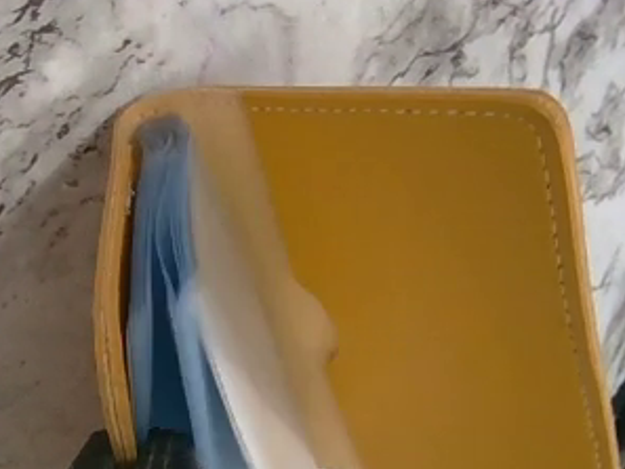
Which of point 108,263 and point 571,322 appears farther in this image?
point 571,322

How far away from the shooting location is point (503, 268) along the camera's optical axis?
6.23 inches

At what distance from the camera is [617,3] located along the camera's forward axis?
1.103 ft

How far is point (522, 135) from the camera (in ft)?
0.47

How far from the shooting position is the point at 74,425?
0.18m

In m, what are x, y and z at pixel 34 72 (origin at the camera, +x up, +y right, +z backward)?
(0.029, -0.050, -0.161)

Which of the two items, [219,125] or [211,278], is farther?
[219,125]

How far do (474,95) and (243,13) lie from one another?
0.07 meters

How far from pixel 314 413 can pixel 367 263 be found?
39 mm

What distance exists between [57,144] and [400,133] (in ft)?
0.20

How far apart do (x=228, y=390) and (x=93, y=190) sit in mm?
60

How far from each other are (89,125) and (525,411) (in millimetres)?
97

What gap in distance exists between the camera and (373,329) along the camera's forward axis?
0.18 meters

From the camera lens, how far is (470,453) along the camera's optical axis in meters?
0.18

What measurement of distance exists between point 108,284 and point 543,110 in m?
0.07

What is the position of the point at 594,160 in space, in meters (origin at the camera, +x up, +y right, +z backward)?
(0.025, 0.098, -0.345)

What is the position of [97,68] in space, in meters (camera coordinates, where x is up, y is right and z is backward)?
(0.031, -0.041, -0.171)

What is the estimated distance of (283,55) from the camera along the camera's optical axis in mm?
210

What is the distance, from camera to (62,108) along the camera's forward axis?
166 millimetres

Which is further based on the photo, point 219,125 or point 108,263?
point 219,125

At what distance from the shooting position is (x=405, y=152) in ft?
0.51
